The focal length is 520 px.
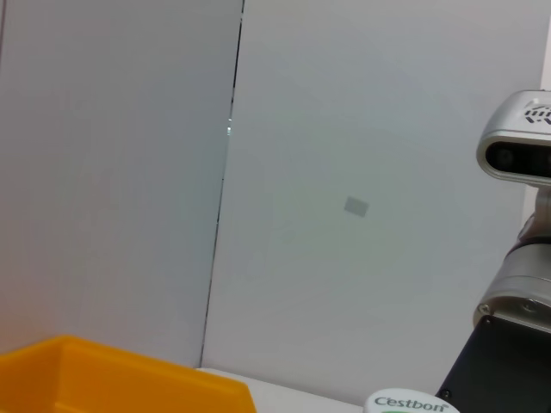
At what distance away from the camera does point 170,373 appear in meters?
0.44

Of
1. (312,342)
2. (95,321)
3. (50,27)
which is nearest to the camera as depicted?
(50,27)

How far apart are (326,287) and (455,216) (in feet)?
0.64

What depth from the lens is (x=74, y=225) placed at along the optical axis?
1.576ft

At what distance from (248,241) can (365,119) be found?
23.4 centimetres

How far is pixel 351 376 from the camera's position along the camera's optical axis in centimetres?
71.7

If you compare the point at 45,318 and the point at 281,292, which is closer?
the point at 45,318

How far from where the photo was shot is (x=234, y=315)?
2.491 feet

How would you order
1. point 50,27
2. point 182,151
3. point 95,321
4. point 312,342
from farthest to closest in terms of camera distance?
point 312,342 > point 182,151 > point 95,321 > point 50,27

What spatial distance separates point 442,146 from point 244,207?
0.909 feet

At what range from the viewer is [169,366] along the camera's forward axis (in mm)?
447

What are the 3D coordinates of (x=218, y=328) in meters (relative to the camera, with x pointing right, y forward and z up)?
(-0.075, 0.766, -0.174)

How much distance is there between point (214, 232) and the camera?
29.99 inches

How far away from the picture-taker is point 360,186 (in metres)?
0.70

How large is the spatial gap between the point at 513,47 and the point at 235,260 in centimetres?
45.4

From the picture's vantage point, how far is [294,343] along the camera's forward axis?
73.7 centimetres

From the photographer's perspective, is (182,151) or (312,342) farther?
(312,342)

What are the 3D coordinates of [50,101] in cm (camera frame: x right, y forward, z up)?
(-17.9, 43.3, 8.8)

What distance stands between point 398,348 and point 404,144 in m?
0.27

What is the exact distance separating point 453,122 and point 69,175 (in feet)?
1.52

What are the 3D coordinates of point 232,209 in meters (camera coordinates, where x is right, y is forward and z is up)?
(-0.054, 0.754, -0.001)

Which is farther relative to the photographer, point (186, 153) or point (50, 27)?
point (186, 153)

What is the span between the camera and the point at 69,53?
1.461 feet
